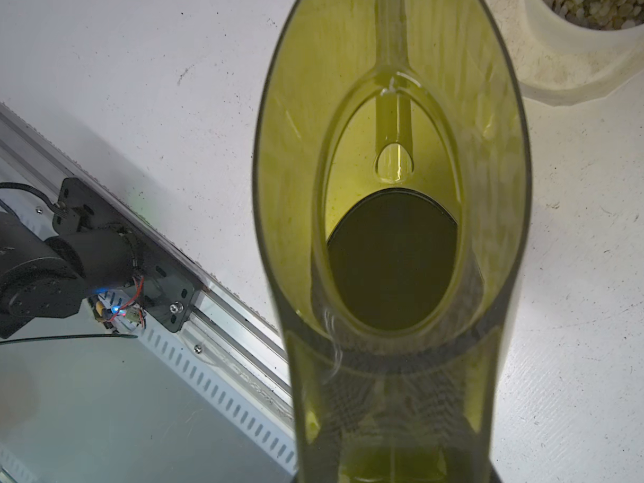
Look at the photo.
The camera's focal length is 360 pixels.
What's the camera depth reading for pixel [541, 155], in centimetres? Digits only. 24
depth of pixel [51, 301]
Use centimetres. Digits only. 33
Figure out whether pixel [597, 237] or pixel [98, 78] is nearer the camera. pixel [597, 237]
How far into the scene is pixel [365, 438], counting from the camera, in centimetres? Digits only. 6
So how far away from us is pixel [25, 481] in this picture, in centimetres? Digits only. 60
